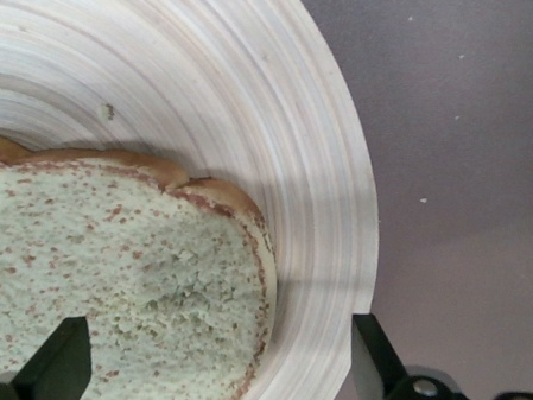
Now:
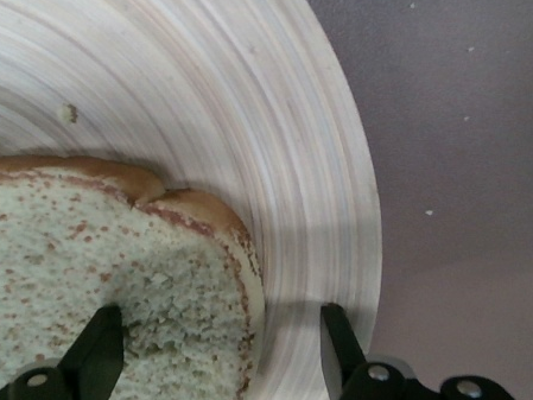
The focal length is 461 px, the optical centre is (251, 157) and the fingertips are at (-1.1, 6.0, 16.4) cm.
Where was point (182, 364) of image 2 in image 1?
[205, 333]
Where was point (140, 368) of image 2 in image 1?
[168, 337]
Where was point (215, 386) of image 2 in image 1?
[235, 350]
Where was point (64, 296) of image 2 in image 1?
[101, 272]
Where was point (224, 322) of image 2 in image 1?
[243, 293]
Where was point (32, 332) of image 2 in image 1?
[72, 304]
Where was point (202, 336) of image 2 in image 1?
[224, 307]
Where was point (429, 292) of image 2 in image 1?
[422, 270]
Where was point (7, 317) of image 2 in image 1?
[51, 290]
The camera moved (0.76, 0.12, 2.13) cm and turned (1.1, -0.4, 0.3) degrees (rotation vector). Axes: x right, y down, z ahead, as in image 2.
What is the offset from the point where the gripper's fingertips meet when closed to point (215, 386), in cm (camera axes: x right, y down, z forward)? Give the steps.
Match in image 1: (235, 350)
Lens distortion: small
With the camera's turn undone = (235, 350) rotated by (-1.1, 0.4, -0.3) degrees = (239, 361)
Disparity in y = 361 - 386 = -25 px
Pixels from centre = 361 - 157 = 204 px
Depth = (focal length × move down - pixels from centre × move ahead) / disparity = (461 × 0.12 - 204 × 2.13) / (-25) = (55.32 - 434.52) / (-25) = -379.2 / (-25) = 15.2 cm
Right of the camera = (x - centre x) × depth / focal length = (215 - 251) × 15.2 / 461 = -1.2 cm
Down from the camera = (y - centre y) × depth / focal length = (386 - 157) × 15.2 / 461 = 7.6 cm
From the fingertips = (right, down, depth) - fingertips = (-1.2, 7.6, 15.2) - (-1.1, 6.0, 16.4) = (-0.1, 1.6, -1.2) cm
Is that point where the fingertips would close? maybe
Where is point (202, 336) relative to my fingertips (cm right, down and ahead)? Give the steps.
Match in image 1: (224, 307)
Lens distortion: small
With the camera's turn undone = (224, 307) rotated by (-1.1, 0.4, -0.3) degrees = (228, 317)
Disparity in x = 228 - 202 = 26 px
Pixels from centre = 228 - 251 = -23 px
Depth = (focal length × move right - pixels from centre × move ahead) / disparity = (461 × 0.76 - (-23) × 2.13) / 26 = (350.36 - (-48.99)) / 26 = 399.35 / 26 = 15.4 cm
Right of the camera = (x - centre x) × depth / focal length = (202 - 251) × 15.4 / 461 = -1.6 cm
Down from the camera = (y - centre y) × depth / focal length = (336 - 157) × 15.4 / 461 = 6.0 cm
From the fingertips = (right, down, depth) - fingertips = (-1.6, 6.0, 15.4) - (-1.1, 6.0, 16.4) = (-0.5, 0.0, -1.0) cm
Is that point where the fingertips would close? yes
